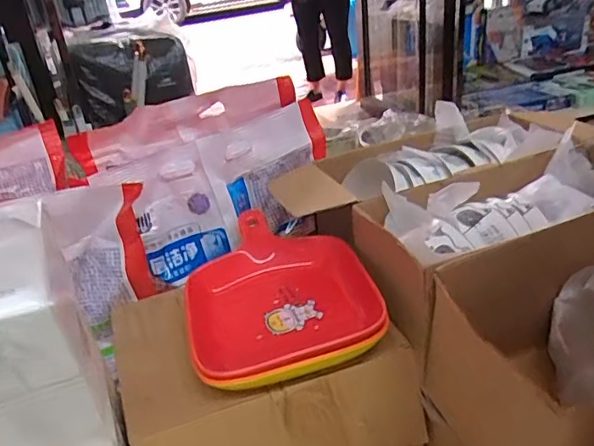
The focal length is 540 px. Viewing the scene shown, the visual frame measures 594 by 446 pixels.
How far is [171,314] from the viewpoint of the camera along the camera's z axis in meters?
0.502

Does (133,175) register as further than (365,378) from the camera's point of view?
Yes

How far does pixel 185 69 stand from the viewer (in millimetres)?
2091

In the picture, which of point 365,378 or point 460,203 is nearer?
point 365,378

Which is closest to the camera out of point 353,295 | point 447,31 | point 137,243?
point 353,295

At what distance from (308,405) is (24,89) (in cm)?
159.8

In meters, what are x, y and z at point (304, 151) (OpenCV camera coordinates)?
(0.009, -0.082, 0.612)

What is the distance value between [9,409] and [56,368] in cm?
3.6

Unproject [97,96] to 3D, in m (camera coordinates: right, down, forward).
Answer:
(-0.720, -0.456, 1.925)

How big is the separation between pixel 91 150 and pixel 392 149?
1.193 feet

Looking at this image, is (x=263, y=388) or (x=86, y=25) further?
(x=86, y=25)

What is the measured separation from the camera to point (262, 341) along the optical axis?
44.2cm

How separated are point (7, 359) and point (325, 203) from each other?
297mm

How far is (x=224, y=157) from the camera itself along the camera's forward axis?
0.553 meters

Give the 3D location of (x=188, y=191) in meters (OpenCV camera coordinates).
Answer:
(-0.111, -0.032, 0.547)

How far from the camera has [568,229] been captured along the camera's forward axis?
39.8cm

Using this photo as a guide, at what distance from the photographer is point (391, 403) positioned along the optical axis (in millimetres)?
435

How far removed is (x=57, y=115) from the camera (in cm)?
179.0

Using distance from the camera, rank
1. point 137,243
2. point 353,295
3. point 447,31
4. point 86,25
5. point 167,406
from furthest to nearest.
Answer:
1. point 86,25
2. point 447,31
3. point 137,243
4. point 353,295
5. point 167,406

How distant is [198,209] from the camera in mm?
554

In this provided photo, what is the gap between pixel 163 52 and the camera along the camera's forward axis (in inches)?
75.94

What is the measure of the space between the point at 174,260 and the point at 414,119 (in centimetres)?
46.3

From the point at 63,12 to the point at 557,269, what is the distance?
2411 millimetres
